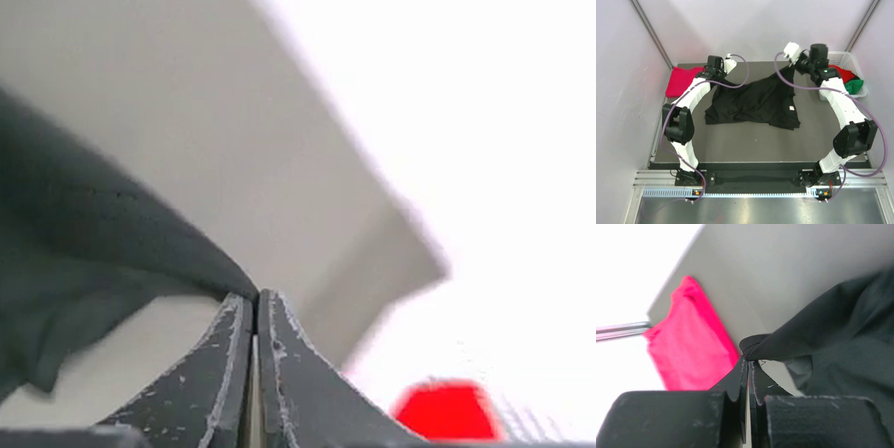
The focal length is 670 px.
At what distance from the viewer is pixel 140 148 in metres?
0.43

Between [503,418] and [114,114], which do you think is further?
[503,418]

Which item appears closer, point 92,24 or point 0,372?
point 0,372

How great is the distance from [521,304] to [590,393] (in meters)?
0.10

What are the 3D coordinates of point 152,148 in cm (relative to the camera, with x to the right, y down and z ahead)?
(-9.5, -4.9, 43.1)

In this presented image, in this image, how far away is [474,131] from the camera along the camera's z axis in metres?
0.48

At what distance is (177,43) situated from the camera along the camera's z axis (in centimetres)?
44.9

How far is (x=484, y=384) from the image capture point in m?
0.57

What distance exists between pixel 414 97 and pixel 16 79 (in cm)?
27.5

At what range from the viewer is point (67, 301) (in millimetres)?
367

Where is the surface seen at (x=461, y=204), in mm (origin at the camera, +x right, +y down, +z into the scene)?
(129, -16, 535)

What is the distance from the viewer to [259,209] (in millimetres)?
474

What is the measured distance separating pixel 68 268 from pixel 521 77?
0.30m

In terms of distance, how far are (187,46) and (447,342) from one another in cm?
31.7

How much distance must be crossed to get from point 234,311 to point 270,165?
36.3 cm

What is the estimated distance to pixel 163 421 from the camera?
7.8 cm

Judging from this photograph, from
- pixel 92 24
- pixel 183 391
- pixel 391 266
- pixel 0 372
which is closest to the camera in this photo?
pixel 183 391

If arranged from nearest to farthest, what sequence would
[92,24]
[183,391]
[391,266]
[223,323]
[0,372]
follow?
[183,391]
[223,323]
[0,372]
[92,24]
[391,266]

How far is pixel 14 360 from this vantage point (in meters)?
0.35

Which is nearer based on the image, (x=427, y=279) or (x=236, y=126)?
(x=236, y=126)

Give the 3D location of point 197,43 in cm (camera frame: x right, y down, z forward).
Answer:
(-7.0, -12.6, 45.8)

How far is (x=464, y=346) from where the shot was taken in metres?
0.56

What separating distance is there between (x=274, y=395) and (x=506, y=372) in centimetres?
50.8
